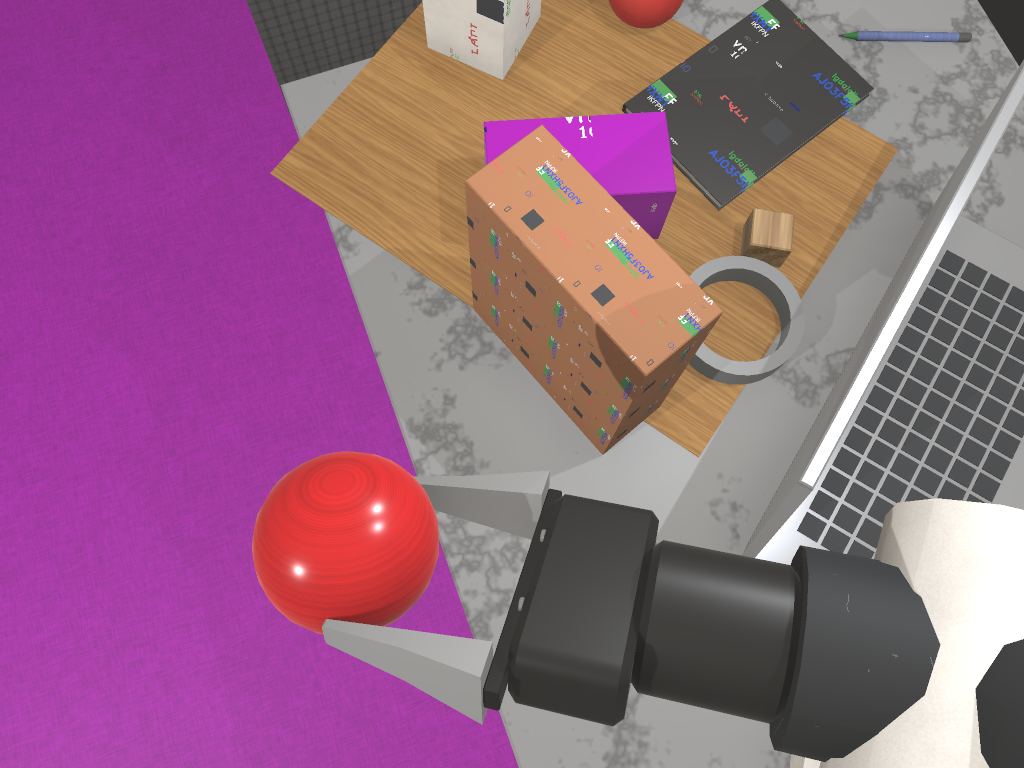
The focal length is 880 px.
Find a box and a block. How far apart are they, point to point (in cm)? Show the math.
Box: at (579, 289), depth ~ 48.1 cm
Block: at (768, 236), depth ~ 67.6 cm
Difference across the image ~ 17.2 cm
Depth difference = 67.6 - 48.1 = 19.5 cm
Total distance = sqrt(difference across the image**2 + depth difference**2) = sqrt(17.2**2 + 19.5**2) = 26.0 cm
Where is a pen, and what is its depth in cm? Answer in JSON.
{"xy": [909, 36], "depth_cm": 76.3}
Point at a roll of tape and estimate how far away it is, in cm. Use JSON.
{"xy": [780, 300], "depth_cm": 68.0}
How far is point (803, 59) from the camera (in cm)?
74.9
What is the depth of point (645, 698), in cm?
60.9
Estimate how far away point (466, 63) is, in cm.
75.2
